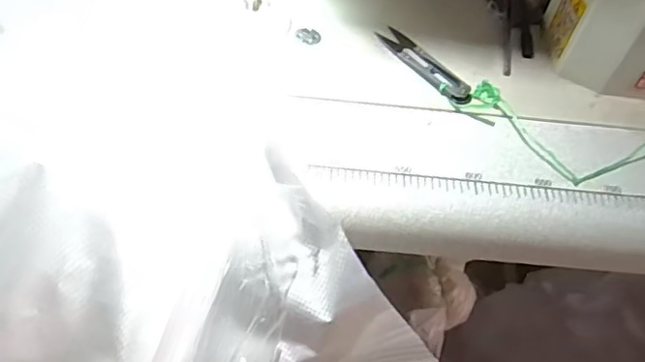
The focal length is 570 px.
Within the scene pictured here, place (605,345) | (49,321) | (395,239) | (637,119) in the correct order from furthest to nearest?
(605,345), (637,119), (395,239), (49,321)

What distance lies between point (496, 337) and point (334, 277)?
48.1cm

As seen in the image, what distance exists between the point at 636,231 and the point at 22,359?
14.93 inches

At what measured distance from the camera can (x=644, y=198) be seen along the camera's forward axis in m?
0.397

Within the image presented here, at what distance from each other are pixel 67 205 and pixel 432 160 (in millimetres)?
236

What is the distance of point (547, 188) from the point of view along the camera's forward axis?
39.5cm

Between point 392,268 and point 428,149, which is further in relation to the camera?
point 392,268

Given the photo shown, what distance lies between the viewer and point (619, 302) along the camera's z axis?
681mm

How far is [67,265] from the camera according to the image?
11.66 inches

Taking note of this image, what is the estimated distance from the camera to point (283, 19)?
475 millimetres

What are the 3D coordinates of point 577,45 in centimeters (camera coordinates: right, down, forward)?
(19.7, -10.5, 44.3)

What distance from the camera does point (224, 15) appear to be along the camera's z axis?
45.6cm

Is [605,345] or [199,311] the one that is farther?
[605,345]

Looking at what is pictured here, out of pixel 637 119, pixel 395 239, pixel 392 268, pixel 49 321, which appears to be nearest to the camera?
pixel 49 321

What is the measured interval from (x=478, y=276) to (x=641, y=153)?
631 millimetres

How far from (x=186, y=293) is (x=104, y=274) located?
0.044 metres

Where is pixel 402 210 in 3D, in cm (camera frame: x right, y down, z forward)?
(5.3, 2.0, 38.0)

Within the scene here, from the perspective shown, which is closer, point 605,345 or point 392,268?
point 392,268

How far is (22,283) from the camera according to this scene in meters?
0.289

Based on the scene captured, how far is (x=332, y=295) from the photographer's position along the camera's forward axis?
1.035 ft

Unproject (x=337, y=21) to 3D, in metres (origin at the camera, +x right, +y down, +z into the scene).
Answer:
(0.013, -0.134, 0.483)

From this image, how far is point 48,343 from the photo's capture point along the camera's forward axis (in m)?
0.296

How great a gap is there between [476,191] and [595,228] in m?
0.082
